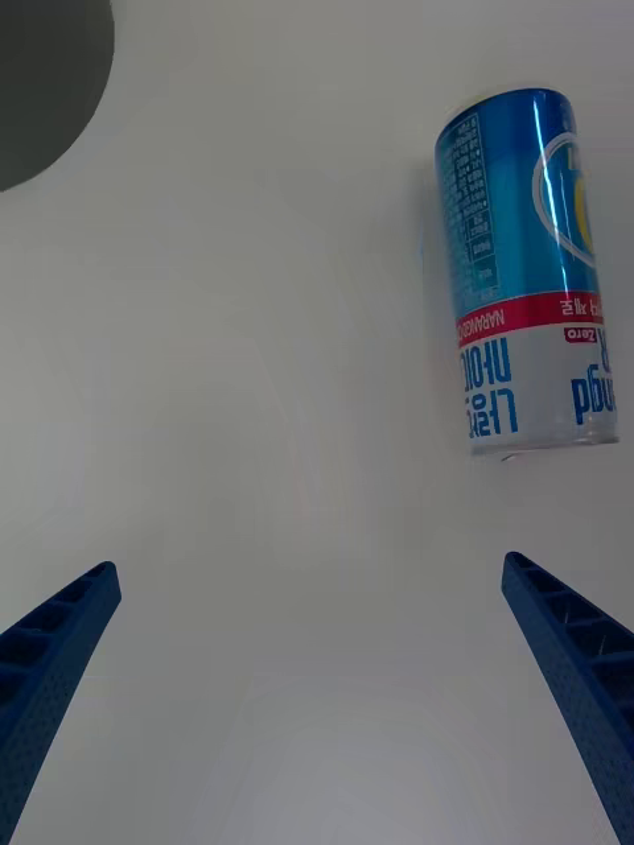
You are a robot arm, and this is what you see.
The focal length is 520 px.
The can, length end to end (inches)?
5.0
